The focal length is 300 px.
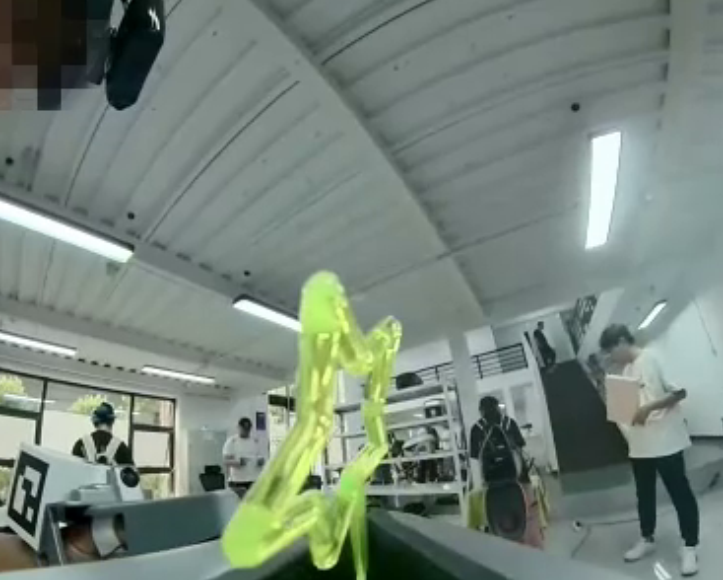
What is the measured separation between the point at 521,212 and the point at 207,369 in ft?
15.72

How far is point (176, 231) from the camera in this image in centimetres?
230.5

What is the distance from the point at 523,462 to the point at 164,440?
6.07 meters

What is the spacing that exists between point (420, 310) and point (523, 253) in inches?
58.79

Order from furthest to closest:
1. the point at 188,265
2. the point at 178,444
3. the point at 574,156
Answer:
1. the point at 178,444
2. the point at 188,265
3. the point at 574,156

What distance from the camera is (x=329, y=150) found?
1.96 meters

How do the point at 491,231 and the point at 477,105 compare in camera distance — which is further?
the point at 491,231

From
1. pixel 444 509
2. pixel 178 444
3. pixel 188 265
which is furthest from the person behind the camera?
pixel 178 444

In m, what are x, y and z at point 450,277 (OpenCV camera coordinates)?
(0.993, -0.163, 3.319)

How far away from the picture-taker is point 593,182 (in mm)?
1658

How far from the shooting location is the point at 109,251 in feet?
5.83

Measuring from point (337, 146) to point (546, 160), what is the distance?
60.52 inches

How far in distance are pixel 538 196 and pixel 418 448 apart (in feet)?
10.20

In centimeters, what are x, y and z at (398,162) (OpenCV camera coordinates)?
(25.9, -90.2, 209.7)

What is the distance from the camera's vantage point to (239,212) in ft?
7.44

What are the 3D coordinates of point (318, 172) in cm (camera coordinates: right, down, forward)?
(-29.7, -82.8, 209.1)

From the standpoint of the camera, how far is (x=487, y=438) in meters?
2.11

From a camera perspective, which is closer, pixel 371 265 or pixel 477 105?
pixel 477 105

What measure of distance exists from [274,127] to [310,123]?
0.701 ft

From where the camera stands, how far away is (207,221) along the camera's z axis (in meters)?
2.29

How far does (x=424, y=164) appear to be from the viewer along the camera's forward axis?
6.970 feet

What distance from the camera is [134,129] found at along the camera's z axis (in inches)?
60.68
